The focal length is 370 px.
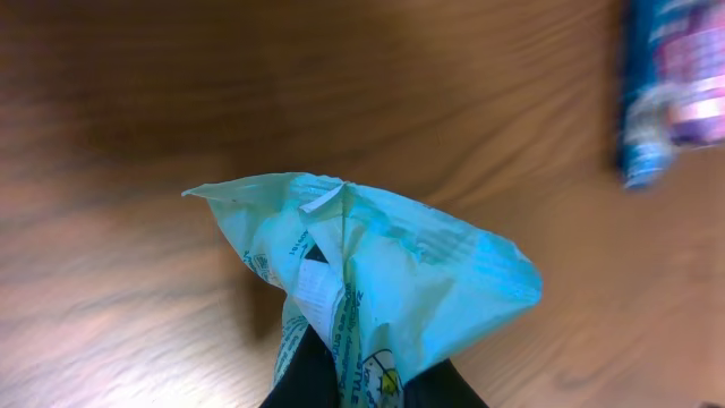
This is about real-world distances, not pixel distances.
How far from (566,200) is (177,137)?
11.47 inches

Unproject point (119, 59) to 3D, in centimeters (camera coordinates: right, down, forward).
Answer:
(-8.9, -5.3, 13.6)

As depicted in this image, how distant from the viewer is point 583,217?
320 millimetres

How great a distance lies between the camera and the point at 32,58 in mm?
123

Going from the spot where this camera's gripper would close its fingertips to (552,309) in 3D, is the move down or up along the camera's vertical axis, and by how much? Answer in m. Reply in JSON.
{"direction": "down", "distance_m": 0.055}

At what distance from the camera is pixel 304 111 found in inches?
6.93

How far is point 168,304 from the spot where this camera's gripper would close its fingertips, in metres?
0.10

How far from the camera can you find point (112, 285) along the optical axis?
0.461ft

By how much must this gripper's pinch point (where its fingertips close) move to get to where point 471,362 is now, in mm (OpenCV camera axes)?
(79, 77, 162)

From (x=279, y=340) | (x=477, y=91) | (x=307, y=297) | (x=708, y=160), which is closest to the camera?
(x=307, y=297)

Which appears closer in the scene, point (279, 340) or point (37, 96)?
point (37, 96)

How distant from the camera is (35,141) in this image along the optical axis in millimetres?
125

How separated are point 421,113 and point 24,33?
175mm

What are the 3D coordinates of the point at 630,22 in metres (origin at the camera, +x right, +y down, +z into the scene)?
(0.224, -0.149, 0.300)

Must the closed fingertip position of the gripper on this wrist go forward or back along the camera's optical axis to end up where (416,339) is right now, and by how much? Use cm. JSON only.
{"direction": "back", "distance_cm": 2.3}

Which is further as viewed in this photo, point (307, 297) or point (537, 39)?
point (537, 39)

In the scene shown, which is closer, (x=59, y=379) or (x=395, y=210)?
(x=395, y=210)

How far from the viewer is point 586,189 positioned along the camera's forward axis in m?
0.32

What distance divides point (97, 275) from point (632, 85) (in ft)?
1.25

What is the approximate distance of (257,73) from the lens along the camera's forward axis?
16.3 cm

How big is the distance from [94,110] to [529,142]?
0.26 metres

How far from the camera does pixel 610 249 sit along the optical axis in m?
0.35

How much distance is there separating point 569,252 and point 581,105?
0.12 metres

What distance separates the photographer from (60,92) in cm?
12.7

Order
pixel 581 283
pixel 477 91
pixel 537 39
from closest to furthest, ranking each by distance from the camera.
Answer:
pixel 477 91 → pixel 537 39 → pixel 581 283

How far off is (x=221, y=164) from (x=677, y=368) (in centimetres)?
61.2

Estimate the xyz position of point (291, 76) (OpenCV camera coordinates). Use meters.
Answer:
(-0.031, -0.059, 0.171)
